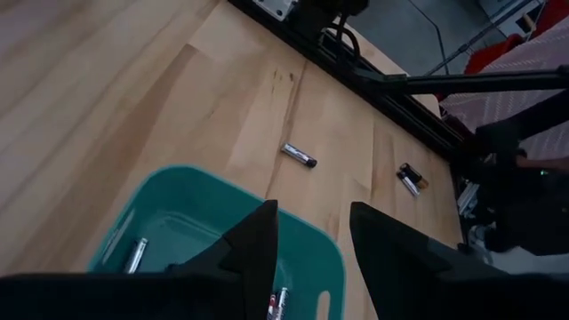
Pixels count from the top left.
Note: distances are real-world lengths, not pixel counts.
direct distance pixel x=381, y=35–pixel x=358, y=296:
295.2cm.
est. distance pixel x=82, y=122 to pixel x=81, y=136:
1.3cm.
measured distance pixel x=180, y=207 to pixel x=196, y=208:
1.3cm.
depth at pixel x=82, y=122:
21.7cm.
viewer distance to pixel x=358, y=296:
28.4cm.
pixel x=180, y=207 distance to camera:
22.1cm.
